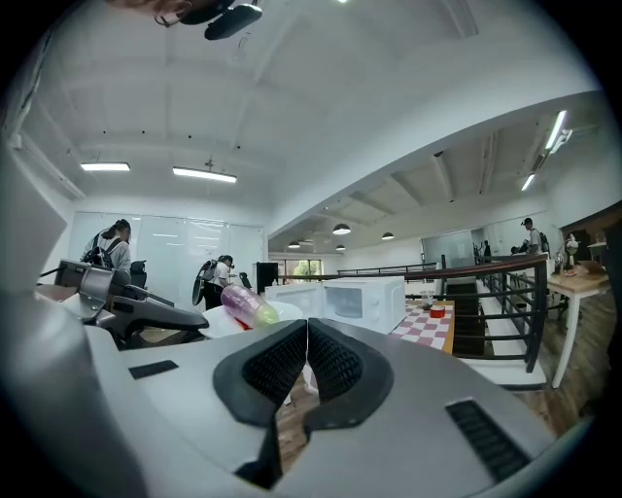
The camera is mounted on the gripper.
Which is nearest the camera out of the spot at <426, 192> and the microwave located at <357, 301>?

microwave located at <357, 301>

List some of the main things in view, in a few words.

Gripper, microwave, checked tabletop, railing, people, ceiling lights

Estimate how far from the lens the spot at <295, 186> is. (in metres) Round it.

3.1

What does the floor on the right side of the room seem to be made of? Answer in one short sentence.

The floor seems to be made of wood or wood-look planks.

Is the distance from the camera to the spot at <434, 182> smaller than the distance from the camera to the spot at <368, 261>? Return a boolean.

true

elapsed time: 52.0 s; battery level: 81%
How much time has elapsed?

52.0 s

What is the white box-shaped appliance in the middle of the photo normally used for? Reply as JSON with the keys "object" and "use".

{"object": "microwave", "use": "heating food"}

Of the two, the spot at <272, 218> and the spot at <195, 139>, which is closest to the camera?

spot at <195, 139>

